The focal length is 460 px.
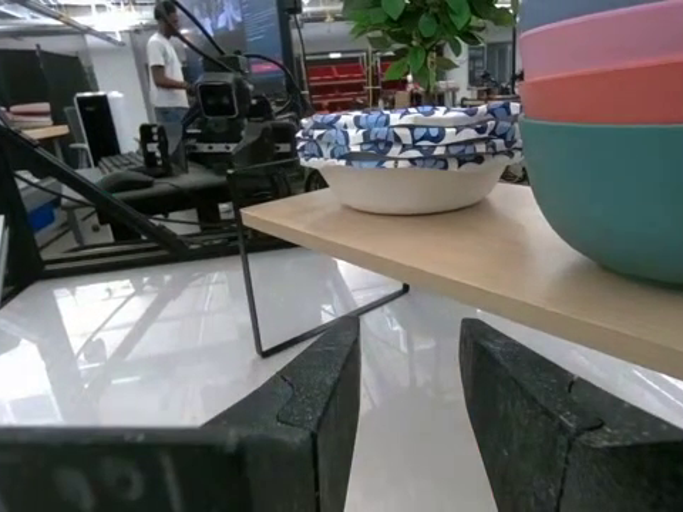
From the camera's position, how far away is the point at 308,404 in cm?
6.6

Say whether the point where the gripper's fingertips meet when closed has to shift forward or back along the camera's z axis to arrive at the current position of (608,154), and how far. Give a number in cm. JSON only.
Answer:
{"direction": "forward", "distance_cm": 5.0}

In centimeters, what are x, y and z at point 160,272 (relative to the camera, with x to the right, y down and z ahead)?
(-27.5, 2.5, 71.6)

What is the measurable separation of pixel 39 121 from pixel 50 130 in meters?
0.308

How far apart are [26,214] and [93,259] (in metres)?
0.114

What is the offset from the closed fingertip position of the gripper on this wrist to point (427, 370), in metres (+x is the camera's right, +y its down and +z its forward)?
(0.060, 0.083, 0.297)

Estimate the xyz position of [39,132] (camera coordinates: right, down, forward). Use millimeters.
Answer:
(-2002, -818, 3155)

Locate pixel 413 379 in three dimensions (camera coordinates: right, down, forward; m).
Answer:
(0.063, 0.107, 0.395)

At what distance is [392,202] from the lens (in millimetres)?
310

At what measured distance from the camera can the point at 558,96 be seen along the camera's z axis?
16.5 cm

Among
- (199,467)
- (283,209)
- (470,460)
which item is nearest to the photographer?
(199,467)

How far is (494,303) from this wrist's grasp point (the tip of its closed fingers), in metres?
0.108

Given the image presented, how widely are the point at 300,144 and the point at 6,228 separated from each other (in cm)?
59.9

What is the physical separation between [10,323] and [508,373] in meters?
0.686

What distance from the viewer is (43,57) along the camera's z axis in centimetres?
346.7

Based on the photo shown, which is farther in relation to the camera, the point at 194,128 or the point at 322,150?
the point at 194,128

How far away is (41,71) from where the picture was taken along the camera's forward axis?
346.0 centimetres

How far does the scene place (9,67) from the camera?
329.6 centimetres

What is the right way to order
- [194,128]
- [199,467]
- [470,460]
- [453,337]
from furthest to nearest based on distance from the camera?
[194,128] → [453,337] → [470,460] → [199,467]

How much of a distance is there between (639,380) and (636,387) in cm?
1.0

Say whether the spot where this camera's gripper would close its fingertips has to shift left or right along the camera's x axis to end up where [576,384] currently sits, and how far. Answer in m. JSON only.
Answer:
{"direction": "right", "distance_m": 0.019}

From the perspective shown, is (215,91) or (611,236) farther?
(215,91)

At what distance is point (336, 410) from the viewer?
0.256 feet

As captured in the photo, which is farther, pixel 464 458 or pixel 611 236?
pixel 464 458

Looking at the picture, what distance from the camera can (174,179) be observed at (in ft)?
3.800

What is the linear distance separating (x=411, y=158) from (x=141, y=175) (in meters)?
1.027

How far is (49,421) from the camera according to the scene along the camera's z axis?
1.291ft
